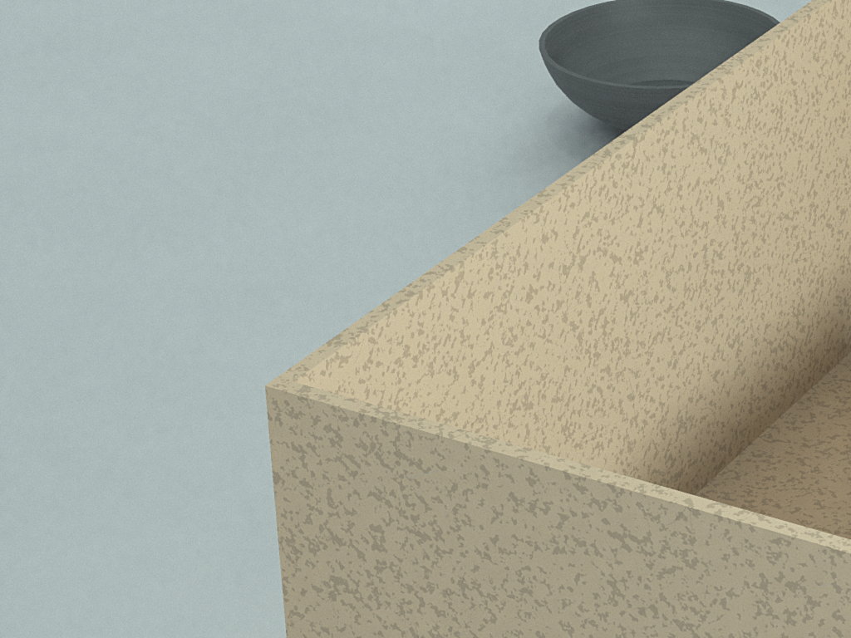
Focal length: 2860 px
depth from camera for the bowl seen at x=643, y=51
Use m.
From the viewpoint of this photo, the bowl seen at x=643, y=51 is 1.49 meters away.

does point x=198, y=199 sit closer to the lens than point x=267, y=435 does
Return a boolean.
false

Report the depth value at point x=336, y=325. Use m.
In camera coordinates, point x=336, y=325 has a depth of 1.26 meters.

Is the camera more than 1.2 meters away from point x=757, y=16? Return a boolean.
true

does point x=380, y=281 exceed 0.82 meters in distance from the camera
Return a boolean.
true

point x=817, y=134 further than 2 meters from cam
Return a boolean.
false

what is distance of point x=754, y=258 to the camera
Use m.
The distance between the lens and point x=754, y=258 is 1.11 meters.

